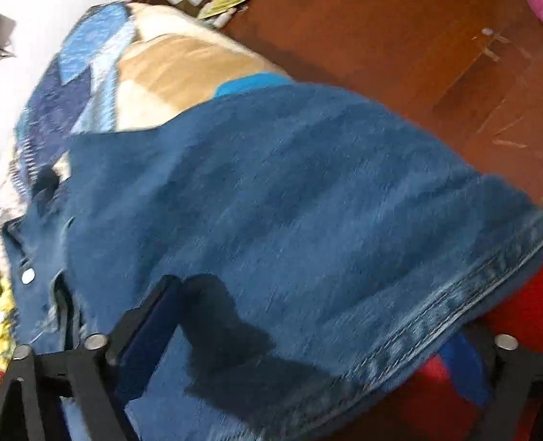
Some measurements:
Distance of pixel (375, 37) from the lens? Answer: 26.9 inches
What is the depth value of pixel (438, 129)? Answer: 22.4 inches
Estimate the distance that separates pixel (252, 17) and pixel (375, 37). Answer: 23.3 inches
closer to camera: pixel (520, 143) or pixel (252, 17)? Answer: pixel (520, 143)
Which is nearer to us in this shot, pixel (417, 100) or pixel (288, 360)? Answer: pixel (288, 360)
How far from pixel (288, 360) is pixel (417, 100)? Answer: 27.6 inches
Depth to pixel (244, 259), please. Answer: 4.3 inches
